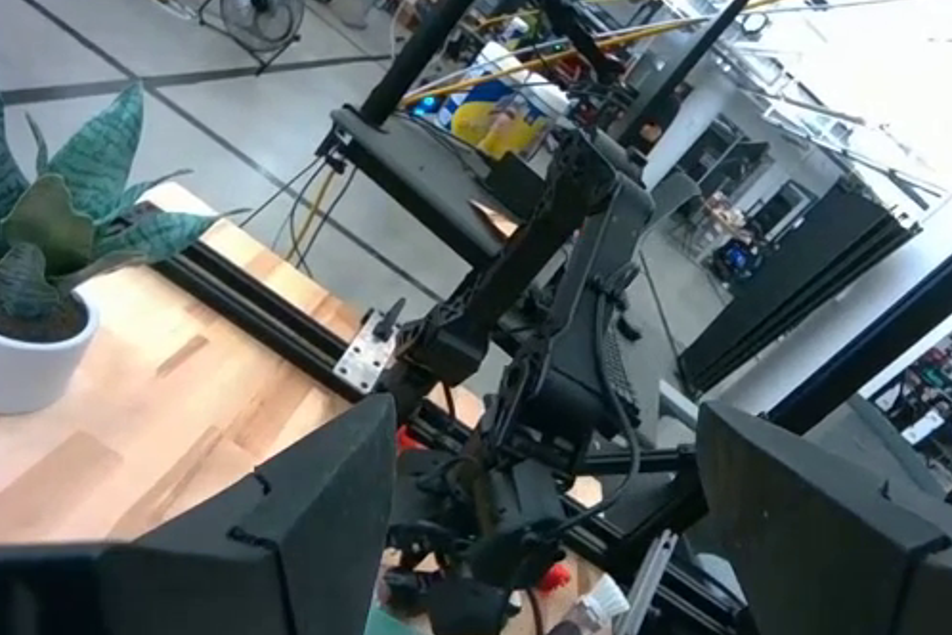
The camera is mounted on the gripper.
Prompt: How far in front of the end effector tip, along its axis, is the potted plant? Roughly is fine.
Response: 285 mm more.

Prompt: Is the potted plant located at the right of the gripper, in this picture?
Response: no

